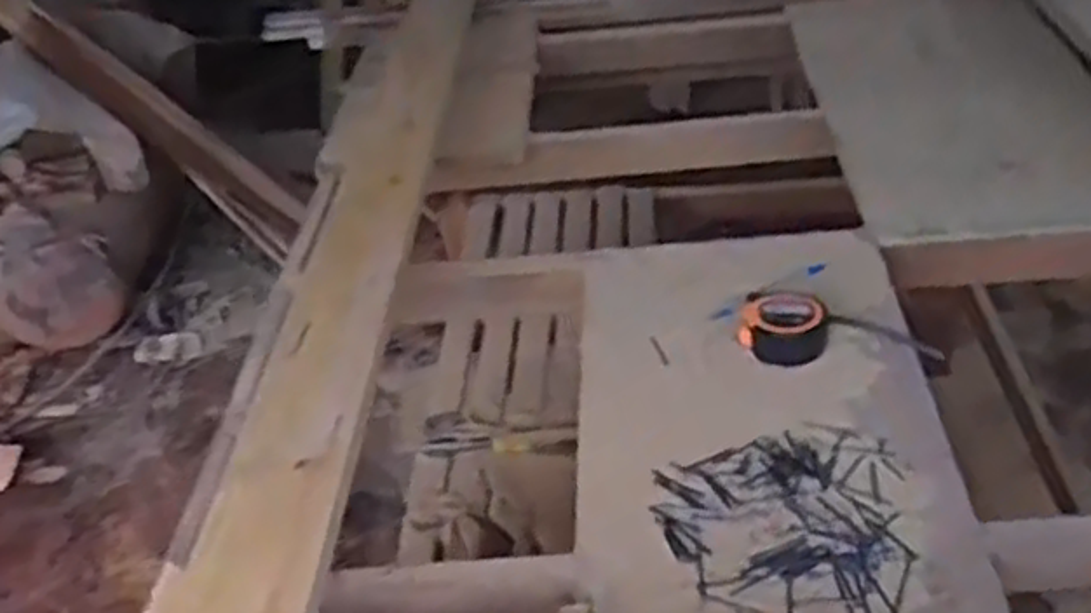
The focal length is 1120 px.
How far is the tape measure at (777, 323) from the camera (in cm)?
101.1
